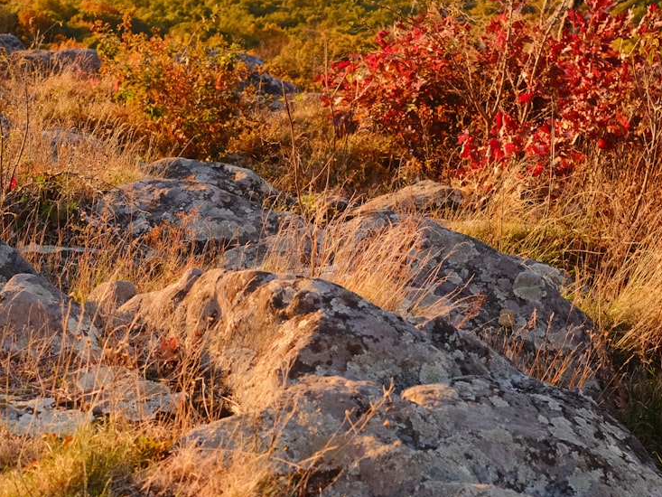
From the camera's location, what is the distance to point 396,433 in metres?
2.06

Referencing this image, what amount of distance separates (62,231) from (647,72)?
3.90 meters

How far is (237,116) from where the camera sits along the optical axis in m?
7.40

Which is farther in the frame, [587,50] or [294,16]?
[294,16]

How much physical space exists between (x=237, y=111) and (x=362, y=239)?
3827mm

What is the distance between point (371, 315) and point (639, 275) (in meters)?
2.29

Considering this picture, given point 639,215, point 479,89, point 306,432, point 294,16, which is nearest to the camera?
point 306,432

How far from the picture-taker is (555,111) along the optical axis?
19.1 ft

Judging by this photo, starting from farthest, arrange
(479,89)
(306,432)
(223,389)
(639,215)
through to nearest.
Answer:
(479,89), (639,215), (223,389), (306,432)

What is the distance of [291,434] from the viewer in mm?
1999

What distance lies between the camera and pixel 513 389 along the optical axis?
8.12ft

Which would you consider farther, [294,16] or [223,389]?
[294,16]

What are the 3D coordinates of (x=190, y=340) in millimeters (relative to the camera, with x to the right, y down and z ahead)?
(-472, 308, 2581)

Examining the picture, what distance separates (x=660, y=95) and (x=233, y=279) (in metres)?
3.59

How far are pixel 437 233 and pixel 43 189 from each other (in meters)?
2.29

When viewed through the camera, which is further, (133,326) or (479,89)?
(479,89)

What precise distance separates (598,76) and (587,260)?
1.44 m

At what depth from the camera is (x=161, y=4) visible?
21.9 metres

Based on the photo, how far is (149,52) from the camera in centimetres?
741

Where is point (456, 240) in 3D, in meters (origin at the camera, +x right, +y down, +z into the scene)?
(0.63, -0.04, 3.78)

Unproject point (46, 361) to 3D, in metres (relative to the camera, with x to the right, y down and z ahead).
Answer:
(-0.91, 0.36, 2.47)

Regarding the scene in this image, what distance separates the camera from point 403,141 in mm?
7014

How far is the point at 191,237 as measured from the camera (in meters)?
4.21
